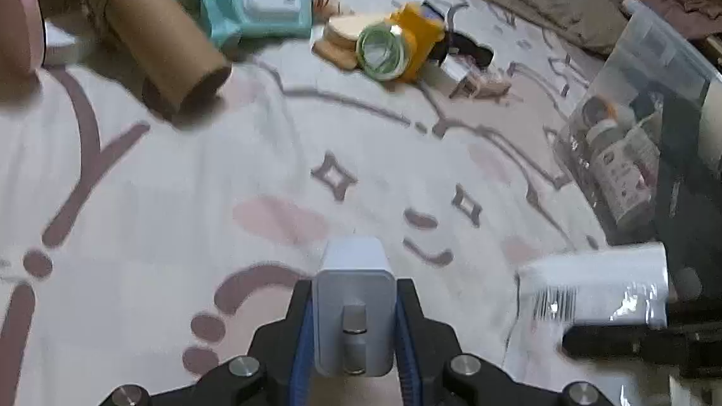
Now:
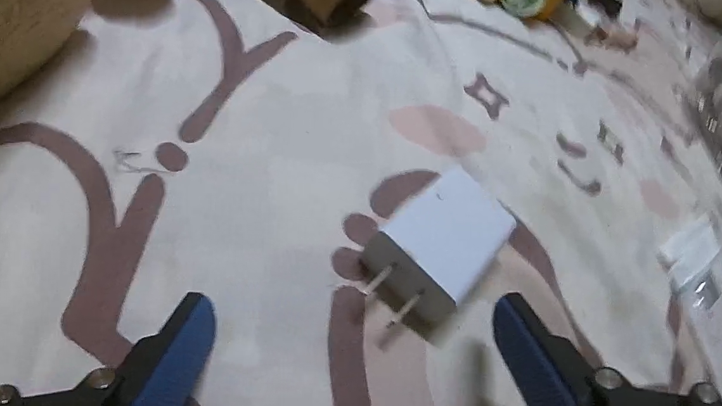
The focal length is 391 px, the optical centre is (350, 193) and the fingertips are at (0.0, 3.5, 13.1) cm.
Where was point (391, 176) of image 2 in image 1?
[235, 272]
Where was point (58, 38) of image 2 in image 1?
out of view
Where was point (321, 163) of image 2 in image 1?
[169, 265]
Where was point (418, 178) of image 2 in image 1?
[260, 272]
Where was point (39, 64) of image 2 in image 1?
out of view
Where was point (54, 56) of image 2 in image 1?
out of view
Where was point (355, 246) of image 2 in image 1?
[203, 344]
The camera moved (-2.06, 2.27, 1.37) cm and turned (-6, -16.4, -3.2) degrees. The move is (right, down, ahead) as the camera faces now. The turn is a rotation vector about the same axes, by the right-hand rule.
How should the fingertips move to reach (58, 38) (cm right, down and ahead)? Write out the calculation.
In image 1: out of view, so can't triangulate
Estimated depth ≈ 13.8 cm
Right of the camera ≈ -14.2 cm
Down from the camera ≈ -7.5 cm
Offset = (right, down, depth) − fingertips = (-14.2, -7.5, 13.8) − (0.0, 3.5, 13.1) = (-14.2, -11.0, 0.7) cm
Is that point where the fingertips would close? no
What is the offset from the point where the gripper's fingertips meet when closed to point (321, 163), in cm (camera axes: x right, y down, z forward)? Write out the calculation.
In image 1: (169, 265)
Lens distortion: too large to triangulate
Estimated depth ≈ 15.3 cm
Right of the camera = (x − centre x) × depth ÷ focal length = (321 − 350) × 15.3 ÷ 391 = -1.1 cm
Down from the camera = (y − centre y) × depth ÷ focal length = (163 − 193) × 15.3 ÷ 391 = -1.2 cm
Offset = (right, down, depth) − fingertips = (-1.1, -1.2, 15.3) − (0.0, 3.5, 13.1) = (-1.1, -4.7, 2.2) cm
Is that point where the fingertips would close? no
